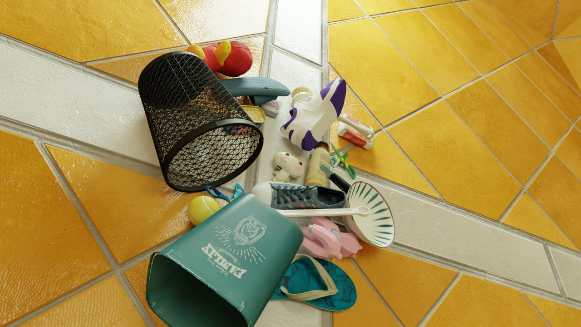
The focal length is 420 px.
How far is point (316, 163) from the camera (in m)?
1.068
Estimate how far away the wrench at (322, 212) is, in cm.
93.8
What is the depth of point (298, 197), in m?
0.941
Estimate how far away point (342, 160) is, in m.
1.164
